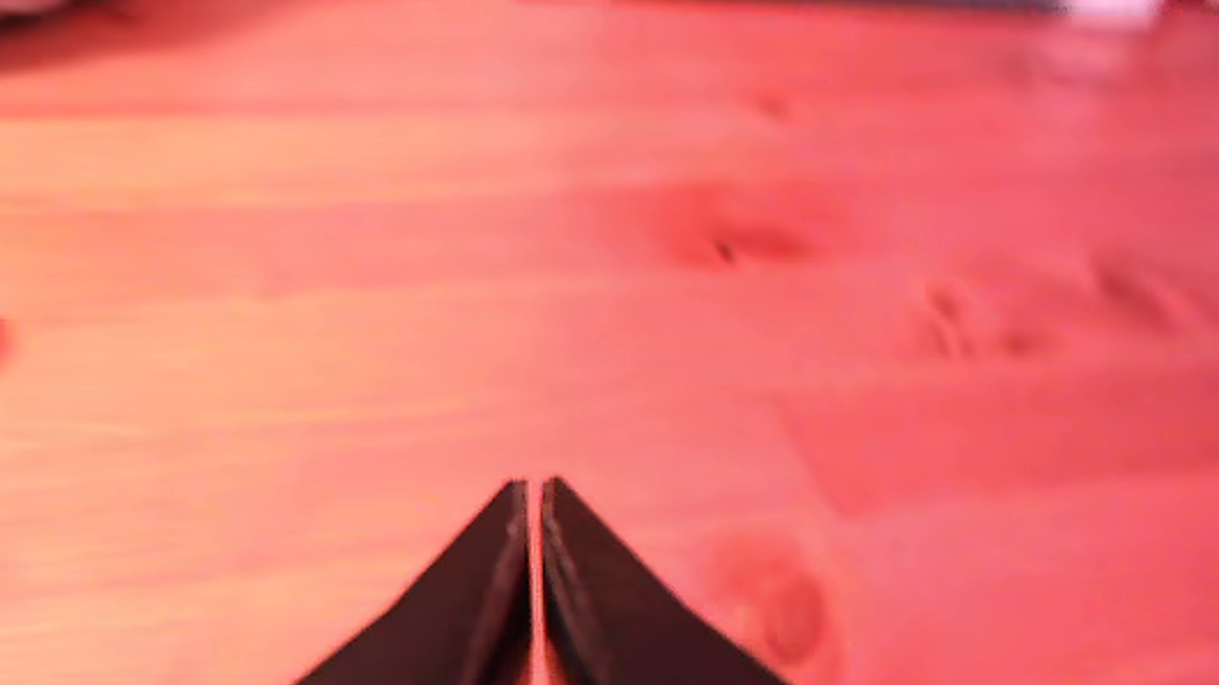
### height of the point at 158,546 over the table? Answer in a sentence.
It's 0.0 inches up.

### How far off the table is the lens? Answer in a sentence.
It's 8.2 inches up.

